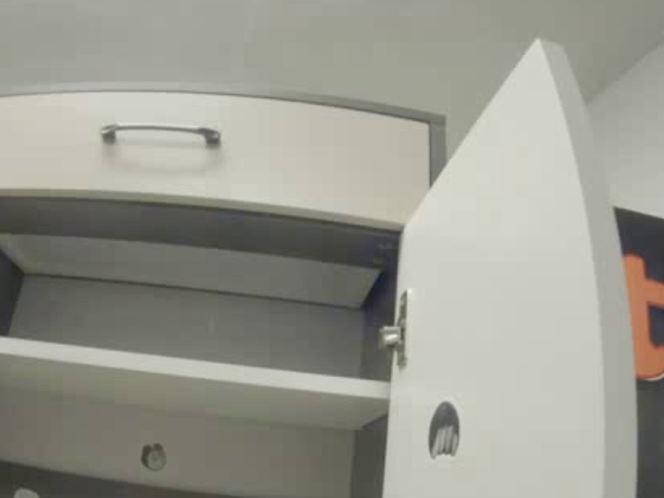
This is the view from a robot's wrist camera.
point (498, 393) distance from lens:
0.20 m
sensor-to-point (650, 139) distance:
1.39 m
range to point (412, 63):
1.84 m
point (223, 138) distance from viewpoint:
0.44 m
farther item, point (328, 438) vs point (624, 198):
point (624, 198)
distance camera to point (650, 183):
1.33 m
